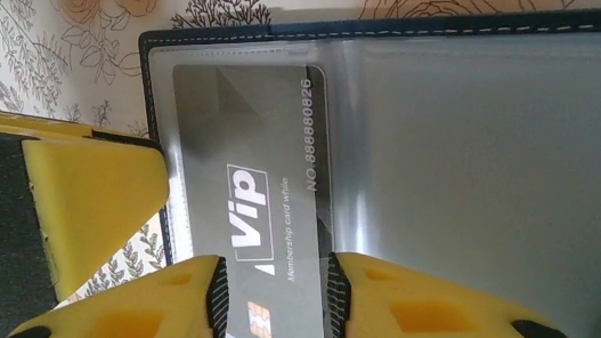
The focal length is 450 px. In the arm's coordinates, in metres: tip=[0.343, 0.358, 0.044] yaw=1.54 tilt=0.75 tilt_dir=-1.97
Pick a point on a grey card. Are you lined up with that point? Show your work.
Grey card: pixel (259, 161)
Spot straight below the gripper: (338, 232)
Error right in the image ≈ -0.023 m
Error up in the image ≈ 0.014 m
Image right, in the arm's axes = (cos(yaw), sin(yaw)) = (cos(1.54), sin(1.54)) = (0.031, 1.000)
Image up, in the arm's axes = (-sin(yaw), cos(yaw)) = (-1.000, 0.031)
Move = error right * image right + error up * image up = -0.023 * (0.031, 1.000) + 0.014 * (-1.000, 0.031) = (-0.015, -0.023) m
New position = tip + move = (0.343, 0.358) + (-0.015, -0.023) = (0.328, 0.335) m
Distance to move = sqrt((-0.015)^2 + (-0.023)^2) = 0.027 m
Lined up (within 0.02 m)? 0.027 >= 0.02, so no
